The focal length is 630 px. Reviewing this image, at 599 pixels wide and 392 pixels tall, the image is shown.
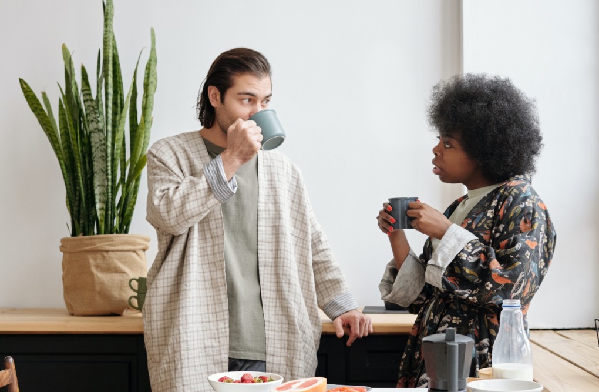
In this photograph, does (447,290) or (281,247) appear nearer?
(447,290)

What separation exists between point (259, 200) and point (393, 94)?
3.63 ft

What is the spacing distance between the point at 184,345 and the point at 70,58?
142 centimetres

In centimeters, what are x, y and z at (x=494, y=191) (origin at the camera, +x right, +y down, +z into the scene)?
(54, -1, 175)

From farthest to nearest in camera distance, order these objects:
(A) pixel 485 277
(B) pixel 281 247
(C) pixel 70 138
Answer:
(C) pixel 70 138
(B) pixel 281 247
(A) pixel 485 277

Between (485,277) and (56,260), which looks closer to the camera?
(485,277)

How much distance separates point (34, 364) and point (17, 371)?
67 mm

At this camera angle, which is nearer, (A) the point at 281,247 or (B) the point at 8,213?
(A) the point at 281,247

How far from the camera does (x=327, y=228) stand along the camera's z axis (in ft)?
9.30

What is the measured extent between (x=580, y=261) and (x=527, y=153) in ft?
3.57

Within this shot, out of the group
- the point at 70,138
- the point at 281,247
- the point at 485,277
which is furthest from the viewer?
the point at 70,138

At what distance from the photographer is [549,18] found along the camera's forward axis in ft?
8.77

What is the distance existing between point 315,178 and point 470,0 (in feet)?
3.36

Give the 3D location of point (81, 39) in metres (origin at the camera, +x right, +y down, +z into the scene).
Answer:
(-1.00, -0.72, 2.91)

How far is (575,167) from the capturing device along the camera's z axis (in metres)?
2.64

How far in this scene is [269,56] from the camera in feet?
9.41

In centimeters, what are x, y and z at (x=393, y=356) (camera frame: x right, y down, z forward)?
(35, 60, 235)

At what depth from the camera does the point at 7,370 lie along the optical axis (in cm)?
154

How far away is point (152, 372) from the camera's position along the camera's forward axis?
1943 millimetres

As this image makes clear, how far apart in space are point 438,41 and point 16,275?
2191mm

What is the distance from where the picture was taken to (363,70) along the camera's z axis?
113 inches

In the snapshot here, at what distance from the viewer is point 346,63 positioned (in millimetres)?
2862

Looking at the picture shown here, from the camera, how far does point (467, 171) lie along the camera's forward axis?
6.03 feet
